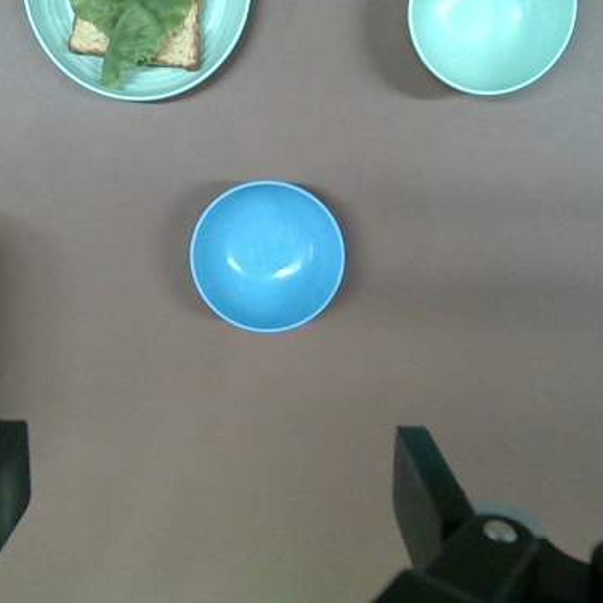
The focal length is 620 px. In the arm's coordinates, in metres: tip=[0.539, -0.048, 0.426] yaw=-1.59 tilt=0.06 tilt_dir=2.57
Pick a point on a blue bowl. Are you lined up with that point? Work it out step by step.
Blue bowl: pixel (267, 246)
Spot straight below the gripper: (256, 226)
Error right in the picture: about 0.010 m
Error up in the picture: about -0.020 m
Picture right, in the arm's axes = (cos(yaw), sin(yaw)) = (cos(-1.59), sin(-1.59)) = (-0.019, -1.000)
Picture up, in the arm's axes = (-sin(yaw), cos(yaw)) = (1.000, -0.019)
Move = error right * picture right + error up * picture up = 0.010 * (-0.019, -1.000) + (-0.020) * (1.000, -0.019) = (-0.020, -0.010) m
Goal = tip + move = (0.539, -0.048) + (-0.020, -0.010) = (0.519, -0.058) m
Distance to move = sqrt((-0.020)^2 + (-0.010)^2) = 0.022 m
Lined up (within 0.02 m)? 0.022 >= 0.02, so no
